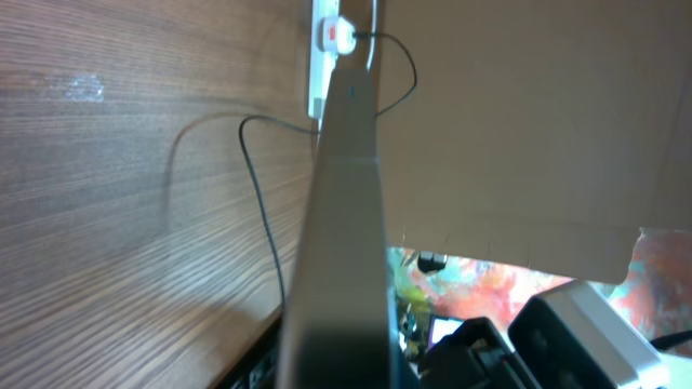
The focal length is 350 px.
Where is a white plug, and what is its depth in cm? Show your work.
Location: (337, 27)
Edges: (321, 35), (353, 35)
Size in pixels = 353 - 321 = 32 px
Real size: about 4.6 cm
Depth = focal length * real size / size in pixels = 350 * 4.6 / 32 = 50.3 cm
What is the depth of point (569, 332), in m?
0.13
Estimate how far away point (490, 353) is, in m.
0.18
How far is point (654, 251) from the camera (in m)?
2.15
